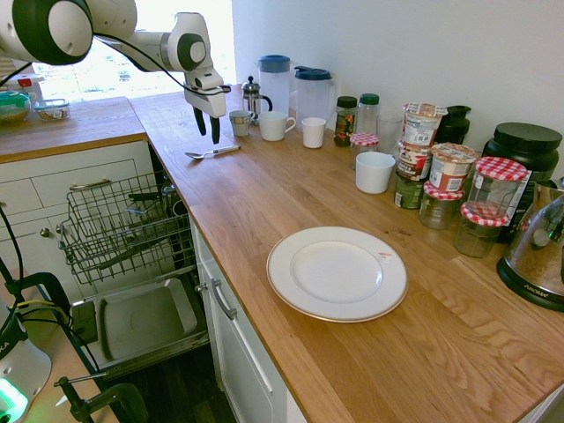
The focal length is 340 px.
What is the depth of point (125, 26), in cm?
62.3
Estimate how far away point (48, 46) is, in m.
0.453
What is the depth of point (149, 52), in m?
0.824
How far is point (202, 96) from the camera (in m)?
0.971
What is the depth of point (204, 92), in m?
0.922
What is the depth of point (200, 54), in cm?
85.4
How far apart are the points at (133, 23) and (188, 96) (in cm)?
41.7
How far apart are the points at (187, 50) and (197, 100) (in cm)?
19.9
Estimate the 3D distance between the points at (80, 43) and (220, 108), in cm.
47.5
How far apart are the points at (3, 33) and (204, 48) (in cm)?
48.3
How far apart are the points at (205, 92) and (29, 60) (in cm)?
46.6
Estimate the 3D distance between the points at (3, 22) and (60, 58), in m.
0.071
